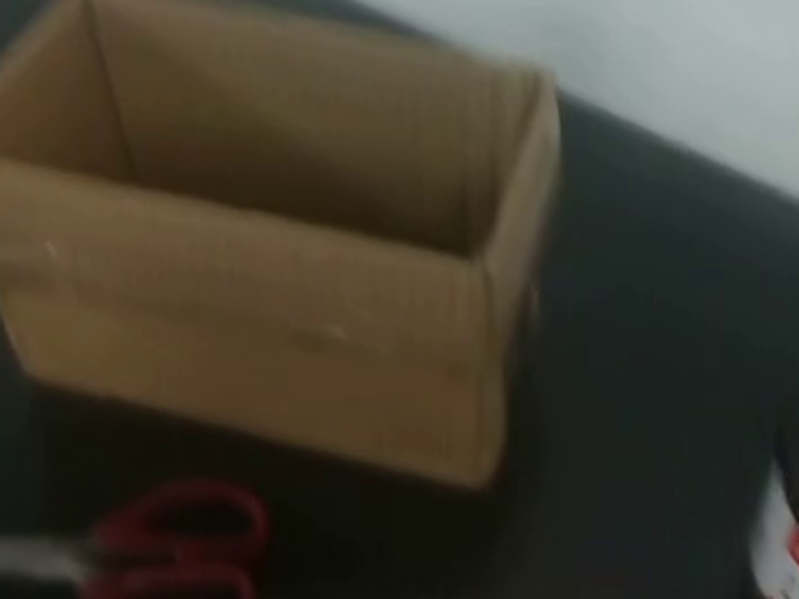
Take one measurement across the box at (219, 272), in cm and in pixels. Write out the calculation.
True size ≈ 15.9 cm
Opposite edges: (188, 415), (277, 14)
Apparent size = √((277 - 188)² + (415 - 14)²) = 411 px
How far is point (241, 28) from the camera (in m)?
0.52
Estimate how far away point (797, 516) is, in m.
0.42
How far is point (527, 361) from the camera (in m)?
0.57
